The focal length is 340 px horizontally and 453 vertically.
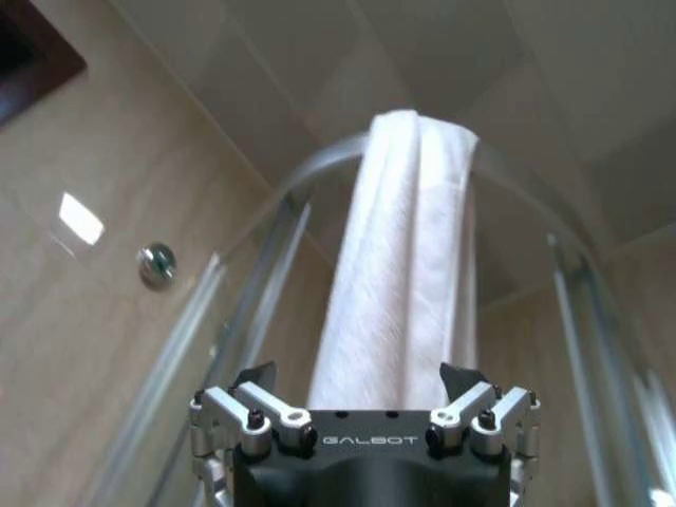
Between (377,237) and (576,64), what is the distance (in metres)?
0.758

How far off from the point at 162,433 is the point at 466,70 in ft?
3.372

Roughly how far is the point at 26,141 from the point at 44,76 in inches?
6.24

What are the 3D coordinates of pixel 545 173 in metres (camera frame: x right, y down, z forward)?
(0.605, -0.188, 1.012)

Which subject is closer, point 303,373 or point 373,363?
point 373,363

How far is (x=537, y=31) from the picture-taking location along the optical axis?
2.713ft

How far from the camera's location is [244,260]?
1034mm

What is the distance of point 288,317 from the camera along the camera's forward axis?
1.214 meters

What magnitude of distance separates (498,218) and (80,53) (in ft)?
4.279

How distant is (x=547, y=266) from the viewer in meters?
1.162

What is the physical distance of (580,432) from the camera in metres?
0.914

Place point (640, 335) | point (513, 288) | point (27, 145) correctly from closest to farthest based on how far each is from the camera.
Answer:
1. point (27, 145)
2. point (640, 335)
3. point (513, 288)

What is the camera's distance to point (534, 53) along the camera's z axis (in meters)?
0.854

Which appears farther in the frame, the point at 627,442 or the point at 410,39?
the point at 410,39

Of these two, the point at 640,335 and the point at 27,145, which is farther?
the point at 640,335

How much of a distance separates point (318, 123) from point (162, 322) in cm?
64.7

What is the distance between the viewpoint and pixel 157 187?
101.6cm

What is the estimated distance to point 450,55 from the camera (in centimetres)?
91.0

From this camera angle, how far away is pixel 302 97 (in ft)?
3.577

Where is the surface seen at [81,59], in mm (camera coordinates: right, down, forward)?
(-735, -421, 966)

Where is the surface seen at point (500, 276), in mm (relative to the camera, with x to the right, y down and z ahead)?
(571, 49, 1232)

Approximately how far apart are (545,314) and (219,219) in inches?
44.01

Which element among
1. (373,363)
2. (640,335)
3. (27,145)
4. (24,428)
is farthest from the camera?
(640,335)
